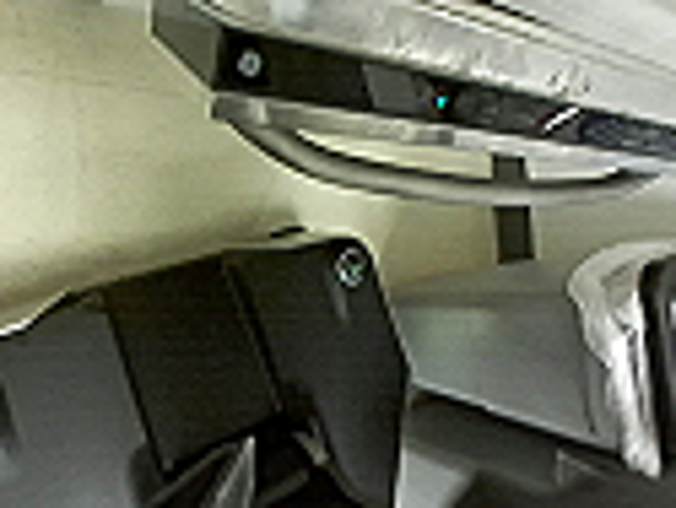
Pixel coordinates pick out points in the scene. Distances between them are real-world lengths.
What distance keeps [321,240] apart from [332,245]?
2.0 cm

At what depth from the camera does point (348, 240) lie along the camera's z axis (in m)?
0.79

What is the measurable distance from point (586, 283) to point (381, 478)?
0.41 meters

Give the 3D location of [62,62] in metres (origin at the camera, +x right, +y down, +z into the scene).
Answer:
(-0.475, -0.331, 0.832)

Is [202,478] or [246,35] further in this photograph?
[246,35]

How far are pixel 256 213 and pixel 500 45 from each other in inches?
28.53

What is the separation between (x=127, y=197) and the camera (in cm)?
87.5

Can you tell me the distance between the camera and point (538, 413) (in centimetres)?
77.4

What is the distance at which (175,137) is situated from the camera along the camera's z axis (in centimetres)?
92.9

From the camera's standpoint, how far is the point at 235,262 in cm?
71.4

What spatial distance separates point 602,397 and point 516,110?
1.455 feet

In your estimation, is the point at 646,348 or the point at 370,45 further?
the point at 646,348

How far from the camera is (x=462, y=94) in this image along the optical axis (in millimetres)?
339

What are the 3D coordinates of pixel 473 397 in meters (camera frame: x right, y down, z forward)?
(0.244, 0.260, 0.897)

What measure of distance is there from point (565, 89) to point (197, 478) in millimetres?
400

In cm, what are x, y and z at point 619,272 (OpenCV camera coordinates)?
(37.3, 2.5, 66.3)

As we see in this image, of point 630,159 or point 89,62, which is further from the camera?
point 89,62

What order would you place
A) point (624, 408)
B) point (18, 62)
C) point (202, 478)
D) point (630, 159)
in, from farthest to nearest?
point (18, 62) > point (624, 408) > point (630, 159) > point (202, 478)

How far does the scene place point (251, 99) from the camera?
0.26 m

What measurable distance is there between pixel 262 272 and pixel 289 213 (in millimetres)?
363

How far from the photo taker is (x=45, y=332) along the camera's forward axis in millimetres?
555

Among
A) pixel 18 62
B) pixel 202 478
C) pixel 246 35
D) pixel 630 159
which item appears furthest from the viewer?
pixel 18 62

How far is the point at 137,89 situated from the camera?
896 mm
